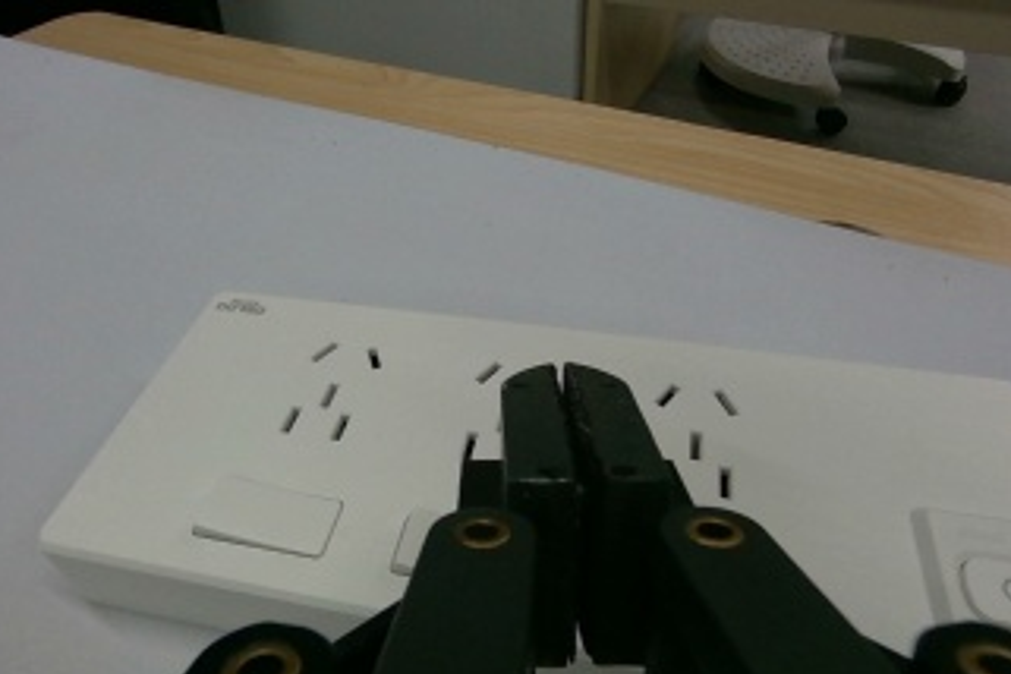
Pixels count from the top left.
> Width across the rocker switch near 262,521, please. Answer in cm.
About 1.3 cm.
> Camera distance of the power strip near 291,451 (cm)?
About 15.6 cm.
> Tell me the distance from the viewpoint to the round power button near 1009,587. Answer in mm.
About 125 mm.
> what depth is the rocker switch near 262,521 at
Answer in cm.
About 14.3 cm.
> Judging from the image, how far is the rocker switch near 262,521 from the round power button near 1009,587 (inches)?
About 5.7 in.
